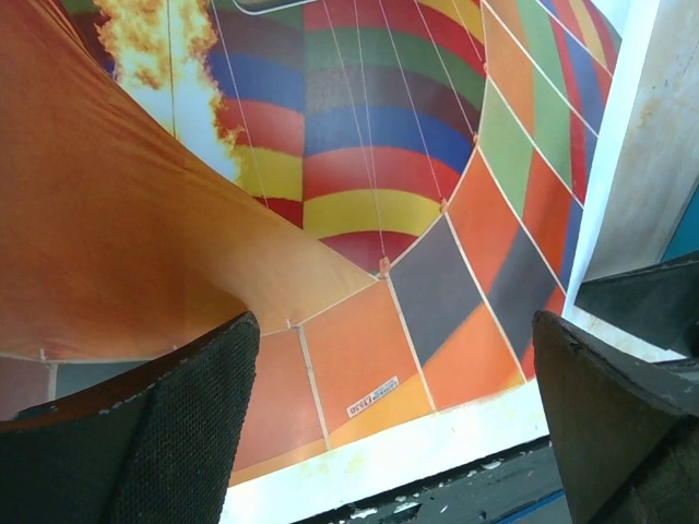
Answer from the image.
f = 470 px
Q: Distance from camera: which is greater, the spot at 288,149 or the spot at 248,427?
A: spot at 248,427
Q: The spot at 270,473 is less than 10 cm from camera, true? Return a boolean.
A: false
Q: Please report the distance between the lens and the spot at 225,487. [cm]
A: 12.4
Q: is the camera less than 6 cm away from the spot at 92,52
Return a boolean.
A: false
